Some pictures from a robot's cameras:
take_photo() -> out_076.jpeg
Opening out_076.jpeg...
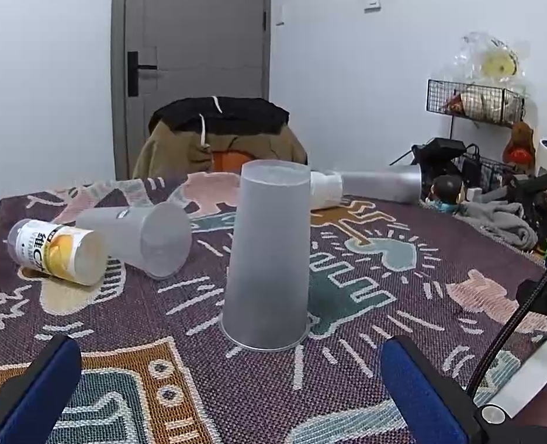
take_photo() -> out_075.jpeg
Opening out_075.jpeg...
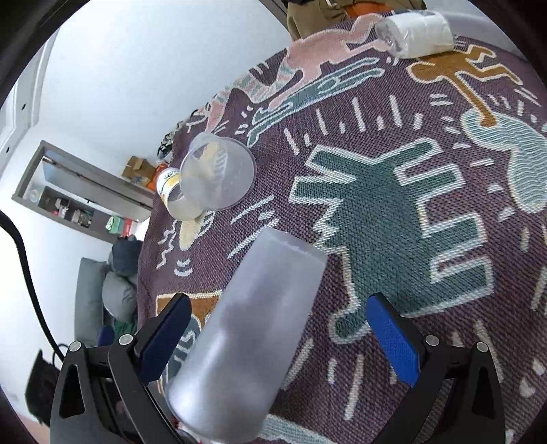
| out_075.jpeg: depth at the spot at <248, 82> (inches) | 13.0 |
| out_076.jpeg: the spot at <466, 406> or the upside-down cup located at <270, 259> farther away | upside-down cup located at <270, 259> |
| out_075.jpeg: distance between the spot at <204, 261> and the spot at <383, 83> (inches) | 12.3 |
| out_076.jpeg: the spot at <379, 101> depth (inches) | 50.4 |
